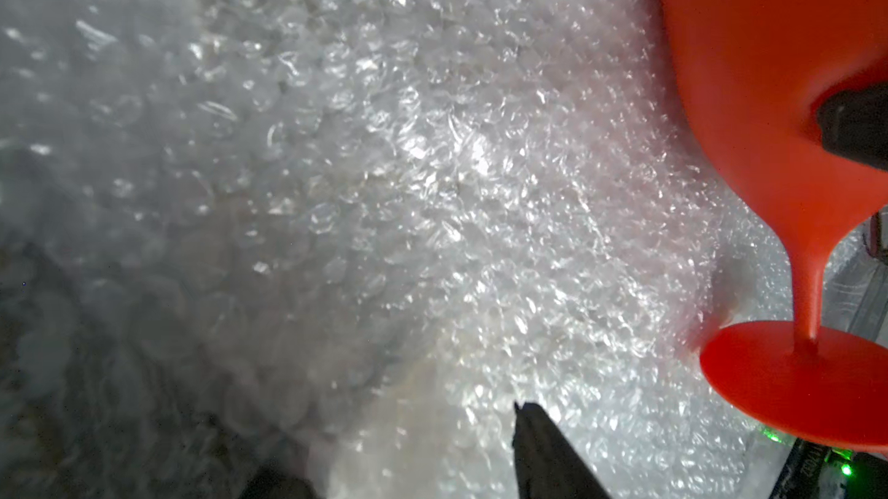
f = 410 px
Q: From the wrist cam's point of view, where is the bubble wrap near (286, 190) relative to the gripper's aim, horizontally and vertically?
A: Translate 33 mm to the left and 47 mm up.
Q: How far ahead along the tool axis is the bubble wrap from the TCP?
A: Approx. 24 mm.
